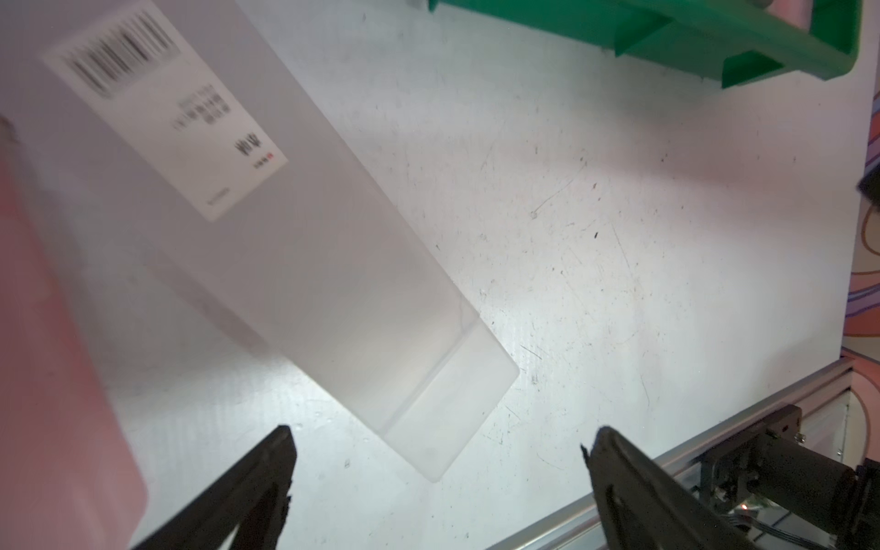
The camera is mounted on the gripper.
Q: What depth does the camera see the label located at column 129, row 65 at? Report lengths in centimeters.
A: Approximately 10.8 centimetres.
Q: Where does the label located at column 129, row 65 sit laterally compared with the fingertips? Report lengths in centimeters.
A: Left: 11.0 centimetres.
Q: In the wrist camera, up or down from the end effector centerline, how far is the label located at column 129, row 65? Report lengths in centimeters.
A: Up: 9.9 centimetres.
